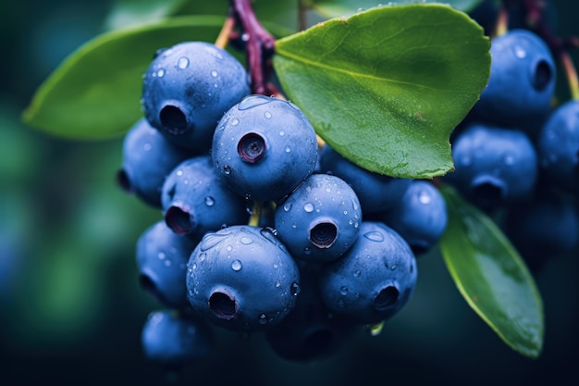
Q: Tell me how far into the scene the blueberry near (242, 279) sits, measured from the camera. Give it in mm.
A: 128 millimeters.
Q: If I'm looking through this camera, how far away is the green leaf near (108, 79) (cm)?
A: 17.4 centimeters.
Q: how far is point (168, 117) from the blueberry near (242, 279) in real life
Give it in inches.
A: 1.1 inches.
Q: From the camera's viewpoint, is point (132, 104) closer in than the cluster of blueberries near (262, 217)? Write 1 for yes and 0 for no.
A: 0
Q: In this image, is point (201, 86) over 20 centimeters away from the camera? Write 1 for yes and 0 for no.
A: 0
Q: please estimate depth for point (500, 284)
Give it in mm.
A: 161 millimeters.
